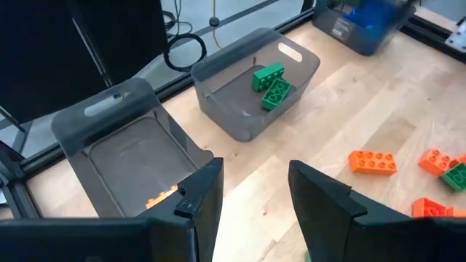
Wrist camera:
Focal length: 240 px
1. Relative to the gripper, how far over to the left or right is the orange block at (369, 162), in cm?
20.1 centimeters right
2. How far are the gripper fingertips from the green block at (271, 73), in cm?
36.4 centimeters
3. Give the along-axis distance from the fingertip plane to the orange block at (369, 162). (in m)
0.237 meters
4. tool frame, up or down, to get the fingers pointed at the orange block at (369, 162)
down
